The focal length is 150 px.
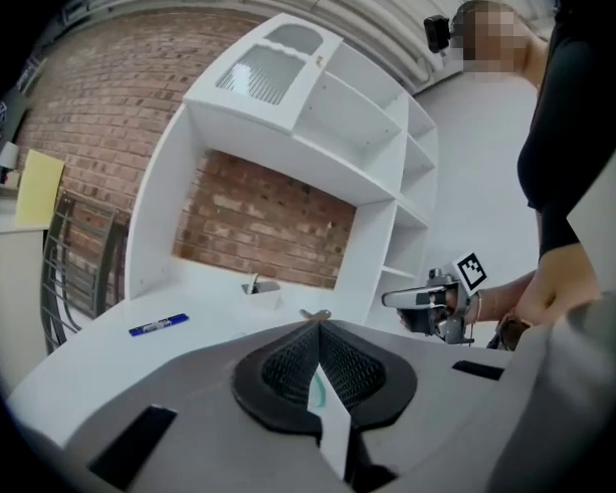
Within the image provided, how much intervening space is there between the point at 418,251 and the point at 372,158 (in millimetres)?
495

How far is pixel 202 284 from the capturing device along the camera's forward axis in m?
0.489

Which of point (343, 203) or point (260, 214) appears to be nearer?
point (260, 214)

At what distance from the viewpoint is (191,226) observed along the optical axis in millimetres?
532

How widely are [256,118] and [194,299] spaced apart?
1.738 feet

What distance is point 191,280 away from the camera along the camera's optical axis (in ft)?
1.559

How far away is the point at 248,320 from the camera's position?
40.1 centimetres

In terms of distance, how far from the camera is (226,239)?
591mm

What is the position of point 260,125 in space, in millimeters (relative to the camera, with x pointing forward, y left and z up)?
(312, 120, 302)

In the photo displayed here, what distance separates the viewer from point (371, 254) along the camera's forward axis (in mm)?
538

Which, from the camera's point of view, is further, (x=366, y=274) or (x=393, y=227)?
(x=393, y=227)

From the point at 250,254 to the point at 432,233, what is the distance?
883 mm

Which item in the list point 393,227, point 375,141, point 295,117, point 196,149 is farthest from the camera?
point 393,227

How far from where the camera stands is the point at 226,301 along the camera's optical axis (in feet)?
1.500

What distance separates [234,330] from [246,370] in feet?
1.197

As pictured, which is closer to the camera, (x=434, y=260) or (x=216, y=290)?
(x=216, y=290)

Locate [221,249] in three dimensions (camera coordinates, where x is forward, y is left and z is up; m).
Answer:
(0.587, 0.358, -0.012)

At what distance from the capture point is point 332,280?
797 millimetres

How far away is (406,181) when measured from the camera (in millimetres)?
749

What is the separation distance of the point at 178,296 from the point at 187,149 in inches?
17.52

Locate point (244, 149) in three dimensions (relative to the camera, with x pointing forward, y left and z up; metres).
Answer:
(0.447, 0.217, 0.331)

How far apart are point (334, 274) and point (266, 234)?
40.7cm

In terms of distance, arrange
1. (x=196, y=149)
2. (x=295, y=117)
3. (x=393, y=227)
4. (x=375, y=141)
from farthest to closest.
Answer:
(x=393, y=227), (x=375, y=141), (x=196, y=149), (x=295, y=117)
